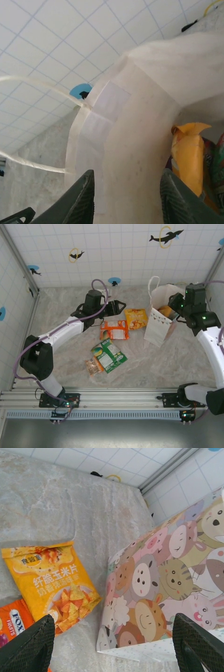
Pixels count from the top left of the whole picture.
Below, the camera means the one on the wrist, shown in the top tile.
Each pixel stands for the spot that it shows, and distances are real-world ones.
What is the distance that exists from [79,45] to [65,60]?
0.216ft

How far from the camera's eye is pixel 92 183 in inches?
3.47

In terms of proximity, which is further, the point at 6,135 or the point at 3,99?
the point at 6,135

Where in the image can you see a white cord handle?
(19, 83)

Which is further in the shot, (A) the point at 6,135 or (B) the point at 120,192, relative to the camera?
(A) the point at 6,135

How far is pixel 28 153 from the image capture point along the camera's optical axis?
77.1cm

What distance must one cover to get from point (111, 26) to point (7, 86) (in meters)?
0.353

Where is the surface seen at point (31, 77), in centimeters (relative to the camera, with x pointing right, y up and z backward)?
(-23.6, 10.2, -55.8)

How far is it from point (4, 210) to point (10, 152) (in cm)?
24.4

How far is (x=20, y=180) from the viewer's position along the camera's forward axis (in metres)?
0.731

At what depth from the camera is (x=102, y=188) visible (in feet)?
0.680

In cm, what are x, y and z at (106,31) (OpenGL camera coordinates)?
(-1.5, 21.0, -48.0)

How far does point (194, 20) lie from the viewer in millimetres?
494

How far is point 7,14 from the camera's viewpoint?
0.410 metres

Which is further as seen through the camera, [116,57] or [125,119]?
[116,57]

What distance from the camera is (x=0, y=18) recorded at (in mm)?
414

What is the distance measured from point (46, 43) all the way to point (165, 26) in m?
0.319

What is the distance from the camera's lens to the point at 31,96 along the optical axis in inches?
24.29

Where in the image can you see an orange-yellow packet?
[189,156]
